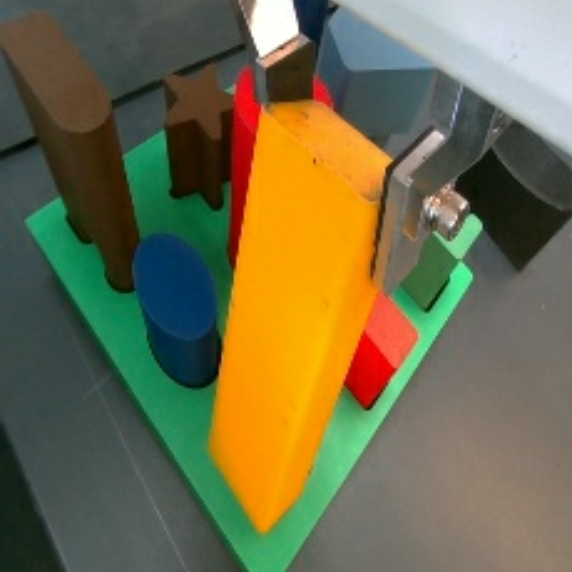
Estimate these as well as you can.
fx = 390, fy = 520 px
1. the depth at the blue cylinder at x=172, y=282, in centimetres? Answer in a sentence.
The distance between the lens and the blue cylinder at x=172, y=282 is 20.4 centimetres.
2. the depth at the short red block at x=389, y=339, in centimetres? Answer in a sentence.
The distance between the lens and the short red block at x=389, y=339 is 21.8 centimetres.
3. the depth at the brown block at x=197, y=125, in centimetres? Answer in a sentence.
The distance between the lens and the brown block at x=197, y=125 is 25.8 centimetres.
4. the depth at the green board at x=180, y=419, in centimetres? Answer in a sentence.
The distance between the lens and the green board at x=180, y=419 is 23.1 centimetres.
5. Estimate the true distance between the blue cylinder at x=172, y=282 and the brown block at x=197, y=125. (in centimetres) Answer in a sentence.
The distance of the blue cylinder at x=172, y=282 from the brown block at x=197, y=125 is about 9.6 centimetres.
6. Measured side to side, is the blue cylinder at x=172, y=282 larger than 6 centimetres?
no
